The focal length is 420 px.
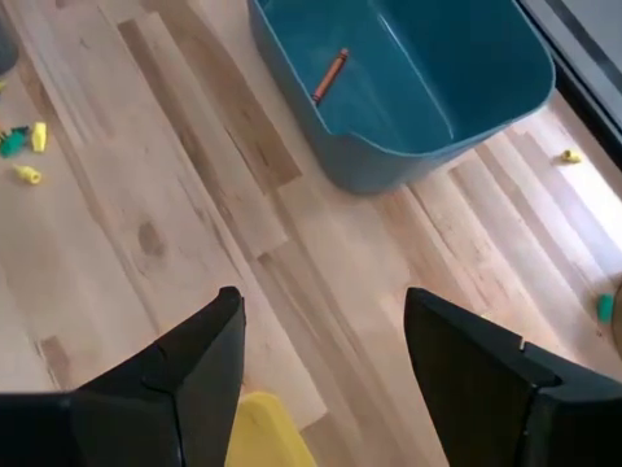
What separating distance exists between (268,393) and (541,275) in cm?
28.7

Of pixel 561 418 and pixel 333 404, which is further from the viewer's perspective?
pixel 333 404

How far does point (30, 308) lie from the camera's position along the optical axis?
329mm

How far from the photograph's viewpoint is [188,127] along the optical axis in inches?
15.67

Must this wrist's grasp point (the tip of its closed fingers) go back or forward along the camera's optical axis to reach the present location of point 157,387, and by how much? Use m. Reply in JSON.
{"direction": "back", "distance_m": 0.052}

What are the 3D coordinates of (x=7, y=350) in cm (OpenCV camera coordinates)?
(-24.1, 9.3, 31.7)

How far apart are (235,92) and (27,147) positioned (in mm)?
198

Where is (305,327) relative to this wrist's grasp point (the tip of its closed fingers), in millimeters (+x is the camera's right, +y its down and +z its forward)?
(-11, 63, 257)

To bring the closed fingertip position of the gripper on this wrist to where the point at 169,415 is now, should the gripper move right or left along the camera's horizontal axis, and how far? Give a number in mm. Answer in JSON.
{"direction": "left", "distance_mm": 24}

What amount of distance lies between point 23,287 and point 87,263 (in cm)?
5.2

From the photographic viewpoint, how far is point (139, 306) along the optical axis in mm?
345

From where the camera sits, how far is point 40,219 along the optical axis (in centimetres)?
34.9

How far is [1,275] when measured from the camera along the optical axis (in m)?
0.332

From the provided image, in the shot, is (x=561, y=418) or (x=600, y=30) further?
(x=600, y=30)

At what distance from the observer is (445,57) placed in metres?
0.431

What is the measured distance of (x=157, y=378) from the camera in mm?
60

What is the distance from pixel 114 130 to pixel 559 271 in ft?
1.487

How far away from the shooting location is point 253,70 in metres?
0.428

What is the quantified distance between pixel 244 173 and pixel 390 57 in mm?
211

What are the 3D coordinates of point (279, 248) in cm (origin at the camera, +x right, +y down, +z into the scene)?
(-2.9, 1.3, 38.2)

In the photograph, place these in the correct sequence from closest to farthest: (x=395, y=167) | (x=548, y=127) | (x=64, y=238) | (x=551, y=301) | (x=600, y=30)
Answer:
(x=395, y=167) → (x=64, y=238) → (x=551, y=301) → (x=548, y=127) → (x=600, y=30)

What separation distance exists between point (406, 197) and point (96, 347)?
0.309 m

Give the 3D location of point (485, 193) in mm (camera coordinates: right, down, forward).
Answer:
(177, -40, 437)

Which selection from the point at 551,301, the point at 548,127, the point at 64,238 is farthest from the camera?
the point at 548,127

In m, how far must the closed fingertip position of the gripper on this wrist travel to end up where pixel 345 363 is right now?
0.272

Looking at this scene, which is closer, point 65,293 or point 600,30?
point 65,293

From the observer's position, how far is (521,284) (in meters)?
0.416
